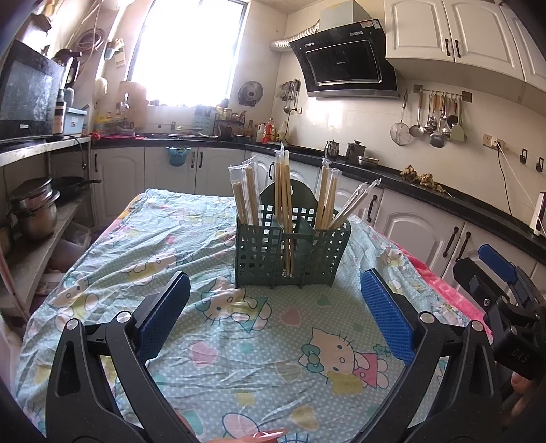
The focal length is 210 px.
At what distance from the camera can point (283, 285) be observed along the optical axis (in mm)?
338

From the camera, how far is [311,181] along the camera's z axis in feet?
3.83

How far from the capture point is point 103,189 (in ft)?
3.70

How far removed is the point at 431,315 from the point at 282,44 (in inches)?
101.74

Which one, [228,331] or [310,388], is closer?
[310,388]

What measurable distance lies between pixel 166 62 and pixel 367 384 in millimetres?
2459

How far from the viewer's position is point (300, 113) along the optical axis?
192.7 centimetres

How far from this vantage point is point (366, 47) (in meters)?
0.97

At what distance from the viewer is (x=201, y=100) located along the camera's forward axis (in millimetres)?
1836

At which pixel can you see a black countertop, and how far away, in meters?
(444, 201), 0.582 meters

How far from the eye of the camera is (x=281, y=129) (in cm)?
198.3

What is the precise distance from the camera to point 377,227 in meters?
0.86

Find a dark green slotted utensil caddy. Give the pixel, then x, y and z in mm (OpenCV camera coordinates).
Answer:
(292, 254), at (30, 57, 320)

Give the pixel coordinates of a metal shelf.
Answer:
[35,257]

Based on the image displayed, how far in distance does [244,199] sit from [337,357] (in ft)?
0.76

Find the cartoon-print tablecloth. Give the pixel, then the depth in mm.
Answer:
(218, 344), 207 mm

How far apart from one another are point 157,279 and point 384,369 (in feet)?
1.14

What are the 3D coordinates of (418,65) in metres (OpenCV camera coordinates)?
(0.863, -0.895, 0.764)

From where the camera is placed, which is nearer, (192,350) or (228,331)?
(192,350)

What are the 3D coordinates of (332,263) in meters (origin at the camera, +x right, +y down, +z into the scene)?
(0.100, 0.079, 0.338)

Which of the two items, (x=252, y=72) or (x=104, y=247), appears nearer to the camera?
(x=104, y=247)
